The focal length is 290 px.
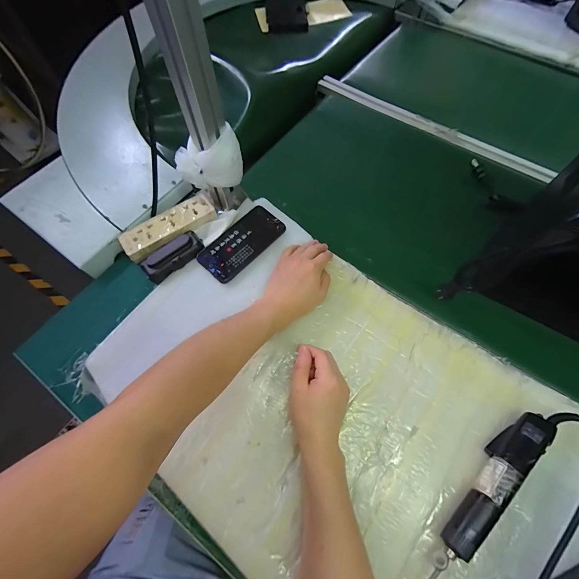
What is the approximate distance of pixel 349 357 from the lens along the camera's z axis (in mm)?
444

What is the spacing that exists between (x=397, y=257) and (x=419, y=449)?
331 millimetres

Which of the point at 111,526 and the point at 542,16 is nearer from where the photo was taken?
the point at 111,526

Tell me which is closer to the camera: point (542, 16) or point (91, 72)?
point (91, 72)

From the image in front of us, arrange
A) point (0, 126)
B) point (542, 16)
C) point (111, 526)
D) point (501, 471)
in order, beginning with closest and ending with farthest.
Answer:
point (111, 526), point (501, 471), point (542, 16), point (0, 126)

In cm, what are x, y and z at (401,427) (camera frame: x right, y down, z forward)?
(15.5, 19.2, 40.5)

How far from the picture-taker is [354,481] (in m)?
0.381

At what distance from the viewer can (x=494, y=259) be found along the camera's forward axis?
1.347 ft

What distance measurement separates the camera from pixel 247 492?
37.4 centimetres

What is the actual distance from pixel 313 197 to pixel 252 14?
27.96 inches

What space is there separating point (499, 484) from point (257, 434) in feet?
0.984

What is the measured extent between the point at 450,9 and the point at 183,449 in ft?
4.134

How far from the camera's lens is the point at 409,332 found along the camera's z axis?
18.08 inches

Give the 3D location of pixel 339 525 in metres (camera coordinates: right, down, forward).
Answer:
(0.054, 0.254, 0.314)

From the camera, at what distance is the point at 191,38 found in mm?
322

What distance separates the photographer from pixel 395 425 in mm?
406

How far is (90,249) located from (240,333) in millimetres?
341

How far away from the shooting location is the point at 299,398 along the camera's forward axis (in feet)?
1.198

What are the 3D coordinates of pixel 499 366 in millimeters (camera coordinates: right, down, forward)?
(314, 115, 437)

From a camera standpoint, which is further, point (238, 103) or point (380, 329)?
point (238, 103)

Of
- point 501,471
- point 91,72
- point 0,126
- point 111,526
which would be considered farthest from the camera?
point 0,126

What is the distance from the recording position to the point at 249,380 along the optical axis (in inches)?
16.91

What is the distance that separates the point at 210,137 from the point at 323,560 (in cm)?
53.4
